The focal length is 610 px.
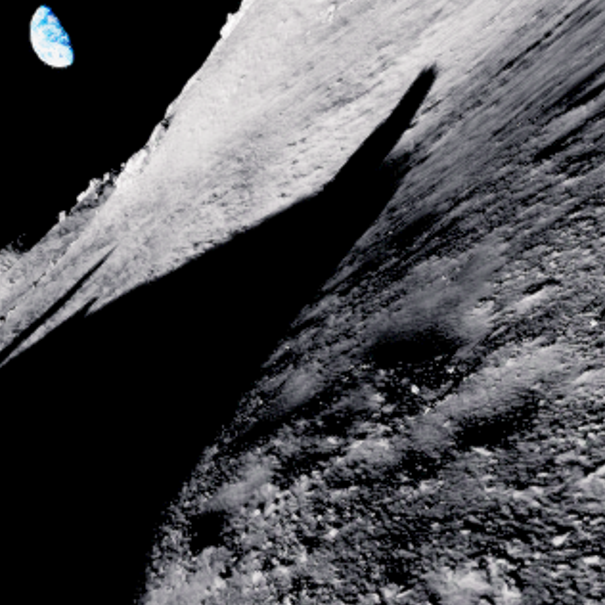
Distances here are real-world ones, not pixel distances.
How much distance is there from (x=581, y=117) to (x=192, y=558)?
214 inches

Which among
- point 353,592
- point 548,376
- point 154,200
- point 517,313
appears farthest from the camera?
point 154,200

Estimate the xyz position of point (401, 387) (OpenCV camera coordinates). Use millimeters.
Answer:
(608, 547, 3990)

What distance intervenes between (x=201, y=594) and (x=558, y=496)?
223cm

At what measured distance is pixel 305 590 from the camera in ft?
9.58

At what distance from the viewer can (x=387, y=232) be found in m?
10.1

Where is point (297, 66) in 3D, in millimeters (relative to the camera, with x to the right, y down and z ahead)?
(-753, -23124, 60924)

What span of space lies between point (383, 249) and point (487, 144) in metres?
2.71

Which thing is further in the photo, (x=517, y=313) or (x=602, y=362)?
(x=517, y=313)

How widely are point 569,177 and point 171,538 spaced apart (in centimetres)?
420

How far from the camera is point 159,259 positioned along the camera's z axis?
152ft

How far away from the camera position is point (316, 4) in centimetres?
6619

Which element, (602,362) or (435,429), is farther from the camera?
(435,429)

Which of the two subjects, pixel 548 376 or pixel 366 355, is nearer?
pixel 548 376

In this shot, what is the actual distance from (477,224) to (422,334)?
1.94 meters

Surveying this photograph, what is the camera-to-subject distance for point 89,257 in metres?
76.3

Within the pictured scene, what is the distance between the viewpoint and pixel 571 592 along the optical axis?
201 cm

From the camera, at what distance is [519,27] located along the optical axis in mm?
23553

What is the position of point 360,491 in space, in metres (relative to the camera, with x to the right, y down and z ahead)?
(0.30, 1.01, 3.32)

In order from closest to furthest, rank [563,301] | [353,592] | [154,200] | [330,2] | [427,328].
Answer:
[353,592], [563,301], [427,328], [330,2], [154,200]

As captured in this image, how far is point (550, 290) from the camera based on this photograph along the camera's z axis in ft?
11.9

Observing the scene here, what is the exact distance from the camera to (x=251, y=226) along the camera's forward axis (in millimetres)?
36708

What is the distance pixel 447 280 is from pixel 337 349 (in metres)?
1.24
